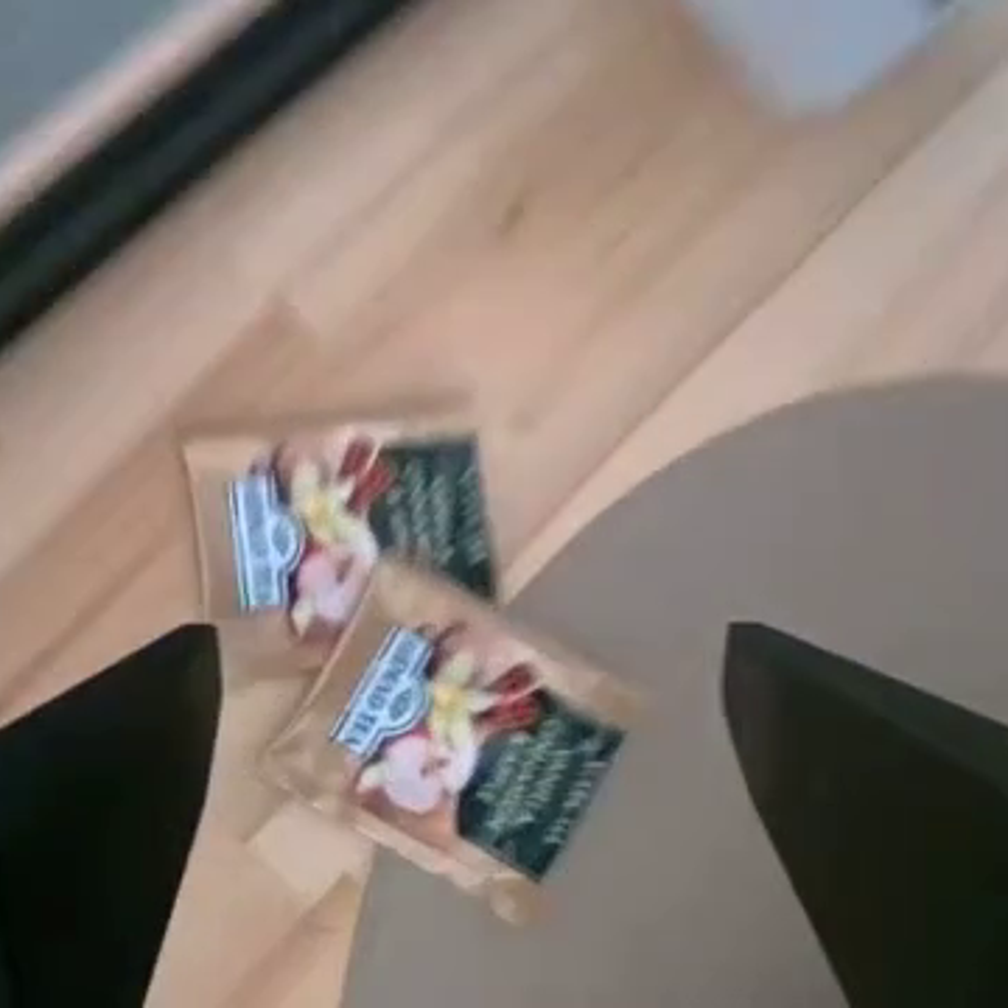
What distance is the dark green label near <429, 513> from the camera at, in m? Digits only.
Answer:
0.236
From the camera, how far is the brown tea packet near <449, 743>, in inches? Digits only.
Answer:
8.9
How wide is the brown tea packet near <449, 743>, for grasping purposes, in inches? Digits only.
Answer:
2.9
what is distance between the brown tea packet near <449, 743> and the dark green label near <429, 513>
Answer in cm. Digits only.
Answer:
5.8
